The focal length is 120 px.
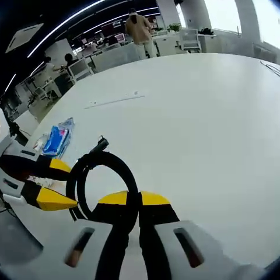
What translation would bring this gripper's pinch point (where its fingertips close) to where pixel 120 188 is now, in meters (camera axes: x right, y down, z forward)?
(-0.041, 0.049, 0.107)

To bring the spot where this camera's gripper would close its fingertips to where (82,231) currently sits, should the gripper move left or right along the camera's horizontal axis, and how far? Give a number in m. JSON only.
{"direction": "left", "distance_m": 0.031}

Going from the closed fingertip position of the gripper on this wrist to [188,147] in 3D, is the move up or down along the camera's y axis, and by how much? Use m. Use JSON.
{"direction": "up", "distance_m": 0.034}

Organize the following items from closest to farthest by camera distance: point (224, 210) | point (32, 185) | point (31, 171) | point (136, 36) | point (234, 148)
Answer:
point (32, 185)
point (31, 171)
point (224, 210)
point (234, 148)
point (136, 36)

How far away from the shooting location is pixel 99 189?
246 millimetres

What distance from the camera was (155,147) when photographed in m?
0.281

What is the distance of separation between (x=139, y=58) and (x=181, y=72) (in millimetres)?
630

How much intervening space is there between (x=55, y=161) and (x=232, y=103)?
0.465 meters

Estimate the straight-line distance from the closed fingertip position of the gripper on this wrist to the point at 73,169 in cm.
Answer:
9.1

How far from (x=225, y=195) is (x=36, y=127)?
249.1 centimetres

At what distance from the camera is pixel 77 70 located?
231.6cm

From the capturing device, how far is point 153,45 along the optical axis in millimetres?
2151

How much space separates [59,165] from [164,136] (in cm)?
23.2

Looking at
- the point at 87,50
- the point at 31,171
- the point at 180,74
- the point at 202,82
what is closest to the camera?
the point at 31,171

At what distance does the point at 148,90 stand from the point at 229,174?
405 millimetres

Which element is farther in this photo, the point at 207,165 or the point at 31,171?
the point at 207,165

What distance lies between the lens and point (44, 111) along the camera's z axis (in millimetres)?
3358

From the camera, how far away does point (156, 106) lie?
0.378 meters

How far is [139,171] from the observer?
0.826ft

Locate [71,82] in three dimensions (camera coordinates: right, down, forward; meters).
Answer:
(-2.034, -1.707, 2.947)

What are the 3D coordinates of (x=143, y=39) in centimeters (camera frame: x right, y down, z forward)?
(10.4, -198.0, 184.9)

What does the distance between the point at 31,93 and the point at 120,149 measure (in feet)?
19.533

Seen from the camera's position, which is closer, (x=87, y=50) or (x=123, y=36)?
(x=123, y=36)

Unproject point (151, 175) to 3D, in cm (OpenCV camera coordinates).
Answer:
(2.3, 7.1, 23.9)

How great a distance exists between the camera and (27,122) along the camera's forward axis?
4.676 ft

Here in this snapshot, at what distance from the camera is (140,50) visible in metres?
2.096
